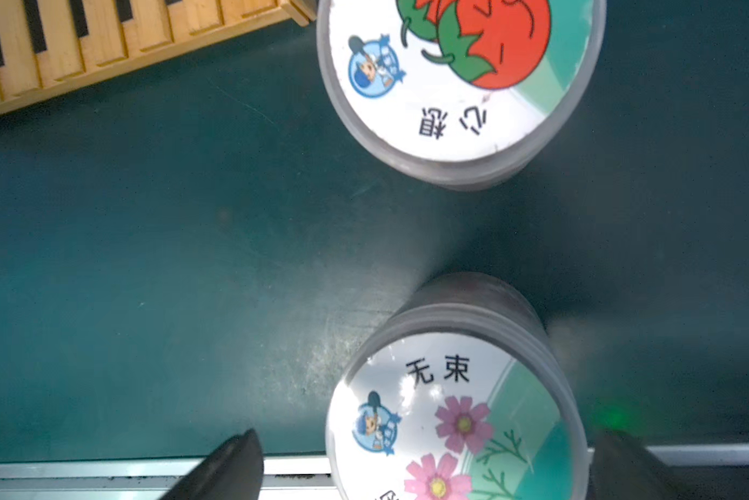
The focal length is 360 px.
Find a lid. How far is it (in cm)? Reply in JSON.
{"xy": [460, 35], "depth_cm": 10.8}
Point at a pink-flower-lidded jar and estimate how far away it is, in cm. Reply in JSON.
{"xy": [456, 448], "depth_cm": 11.3}
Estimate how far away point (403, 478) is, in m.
0.12
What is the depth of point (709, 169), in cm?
17.7
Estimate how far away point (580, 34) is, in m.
0.10
